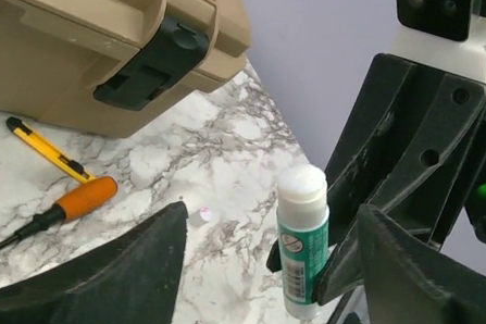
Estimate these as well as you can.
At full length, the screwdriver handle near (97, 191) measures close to 58 mm.
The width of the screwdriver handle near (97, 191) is 28 mm.
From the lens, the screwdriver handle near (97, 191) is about 419 mm away.
